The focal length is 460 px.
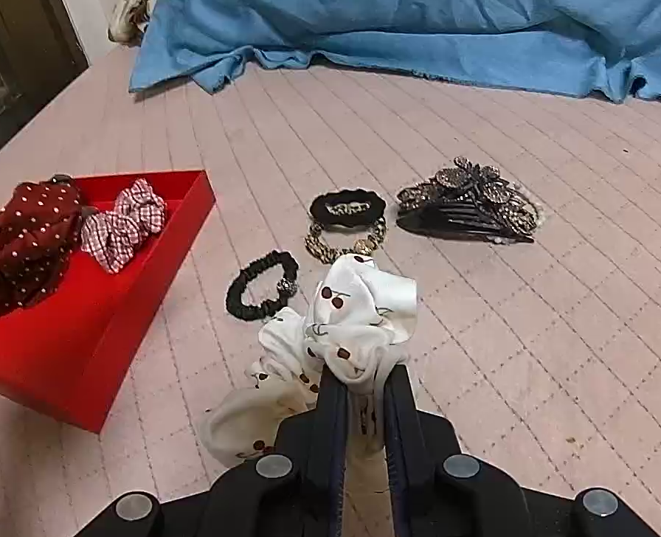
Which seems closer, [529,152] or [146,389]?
[146,389]

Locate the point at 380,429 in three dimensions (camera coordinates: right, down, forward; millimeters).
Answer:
(13, 43, 116)

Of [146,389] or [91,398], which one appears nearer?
[91,398]

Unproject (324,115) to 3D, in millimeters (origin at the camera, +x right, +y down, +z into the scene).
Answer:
(-7, -166, 473)

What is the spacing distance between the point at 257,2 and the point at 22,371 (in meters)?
0.538

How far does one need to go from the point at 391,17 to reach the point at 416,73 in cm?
9.0

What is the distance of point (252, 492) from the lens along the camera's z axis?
0.235 ft

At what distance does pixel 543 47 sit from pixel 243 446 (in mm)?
538

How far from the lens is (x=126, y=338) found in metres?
0.288

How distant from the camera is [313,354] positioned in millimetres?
126

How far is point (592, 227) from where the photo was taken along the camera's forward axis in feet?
0.991

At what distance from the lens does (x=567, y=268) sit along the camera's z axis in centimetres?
28.3

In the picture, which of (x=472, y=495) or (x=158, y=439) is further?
(x=158, y=439)

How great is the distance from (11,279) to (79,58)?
4.166 feet

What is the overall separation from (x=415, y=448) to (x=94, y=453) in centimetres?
24.9

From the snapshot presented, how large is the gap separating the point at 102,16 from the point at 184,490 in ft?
4.464

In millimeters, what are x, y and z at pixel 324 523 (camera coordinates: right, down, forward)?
(-2, 44, 69)

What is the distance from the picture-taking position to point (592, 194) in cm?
32.4

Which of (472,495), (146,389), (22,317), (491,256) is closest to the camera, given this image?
(472,495)

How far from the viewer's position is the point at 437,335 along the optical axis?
0.271m

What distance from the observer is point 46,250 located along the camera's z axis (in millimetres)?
164

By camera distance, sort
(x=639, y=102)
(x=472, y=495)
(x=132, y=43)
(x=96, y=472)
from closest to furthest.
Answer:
1. (x=472, y=495)
2. (x=96, y=472)
3. (x=639, y=102)
4. (x=132, y=43)

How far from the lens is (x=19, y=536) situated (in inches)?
8.29
